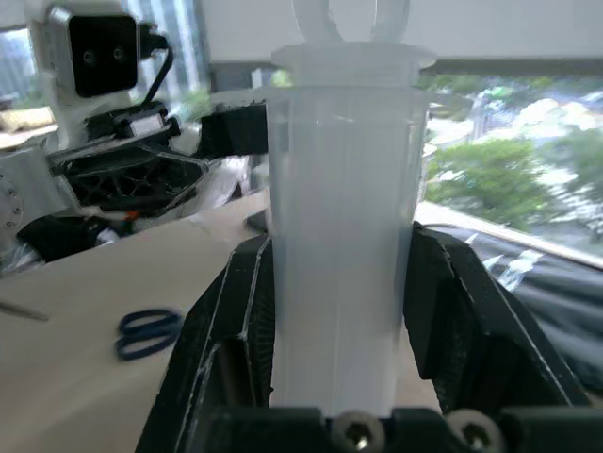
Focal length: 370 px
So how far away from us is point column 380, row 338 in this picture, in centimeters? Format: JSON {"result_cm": 9.4}
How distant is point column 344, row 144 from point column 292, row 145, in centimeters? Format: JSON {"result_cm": 1.2}
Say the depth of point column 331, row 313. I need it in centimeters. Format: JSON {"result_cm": 9.0}
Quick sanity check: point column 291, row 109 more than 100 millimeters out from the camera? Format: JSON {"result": false}
